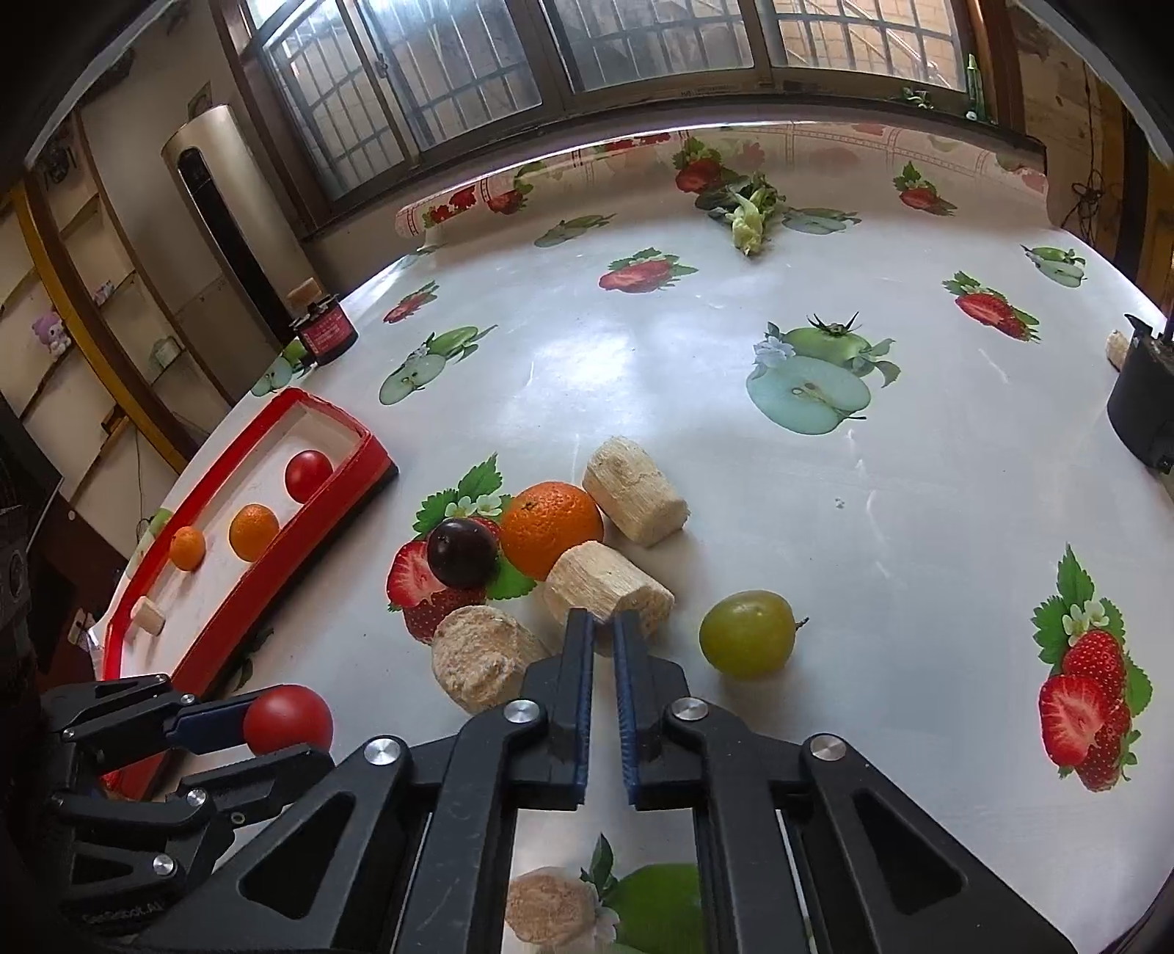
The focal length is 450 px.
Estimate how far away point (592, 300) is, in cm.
30.0
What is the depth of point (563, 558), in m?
0.14
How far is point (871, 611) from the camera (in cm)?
12.5
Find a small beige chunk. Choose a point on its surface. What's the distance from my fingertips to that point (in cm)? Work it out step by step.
Where the fingertips would meet: at (602, 630), depth ≈ 12.9 cm
Small beige chunk: at (629, 488), depth ≈ 15.0 cm
Ahead = object depth - fingertip depth = 15.0 - 12.9 = 2.1 cm
Right of the fingertips ≈ 0.9 cm
Down from the fingertips ≈ -4.2 cm
Straight-line distance = sqrt(ahead^2 + right^2 + down^2) = sqrt(2.1^2 + 0.9^2 + (-4.2)^2) = 4.8 cm
